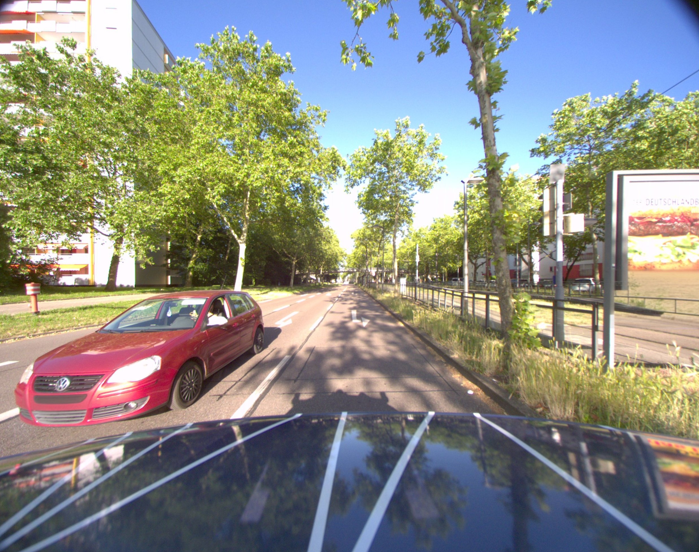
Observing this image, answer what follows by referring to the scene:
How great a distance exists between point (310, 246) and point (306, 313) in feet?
105

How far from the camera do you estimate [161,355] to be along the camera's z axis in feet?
9.99

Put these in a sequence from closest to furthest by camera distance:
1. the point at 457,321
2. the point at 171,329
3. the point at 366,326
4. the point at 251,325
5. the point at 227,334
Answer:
the point at 227,334 < the point at 171,329 < the point at 251,325 < the point at 457,321 < the point at 366,326

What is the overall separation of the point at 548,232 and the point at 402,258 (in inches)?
2397

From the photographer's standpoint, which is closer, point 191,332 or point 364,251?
point 191,332

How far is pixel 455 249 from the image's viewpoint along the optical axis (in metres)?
46.4

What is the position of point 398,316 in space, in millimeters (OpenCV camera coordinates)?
(1951, 1644, 10463)

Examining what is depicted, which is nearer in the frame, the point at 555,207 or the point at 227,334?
the point at 227,334

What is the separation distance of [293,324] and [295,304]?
356 inches

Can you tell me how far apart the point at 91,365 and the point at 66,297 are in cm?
1972

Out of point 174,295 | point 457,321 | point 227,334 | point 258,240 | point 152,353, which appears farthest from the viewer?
point 258,240

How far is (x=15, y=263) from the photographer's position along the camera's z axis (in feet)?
46.6

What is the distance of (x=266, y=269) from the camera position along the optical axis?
175 ft

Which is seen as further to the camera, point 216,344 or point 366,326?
point 366,326

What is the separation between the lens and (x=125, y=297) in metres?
17.6

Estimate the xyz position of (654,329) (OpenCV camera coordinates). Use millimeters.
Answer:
(3738, 657, 3236)

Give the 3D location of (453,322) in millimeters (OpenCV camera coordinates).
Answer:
(3144, 1437, 7907)

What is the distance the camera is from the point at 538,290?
19873 millimetres

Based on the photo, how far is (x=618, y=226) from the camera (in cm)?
333

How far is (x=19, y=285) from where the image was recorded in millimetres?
15597

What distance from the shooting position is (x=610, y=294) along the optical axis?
331cm

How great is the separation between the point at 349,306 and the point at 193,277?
2745cm

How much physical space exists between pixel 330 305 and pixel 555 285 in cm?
1346
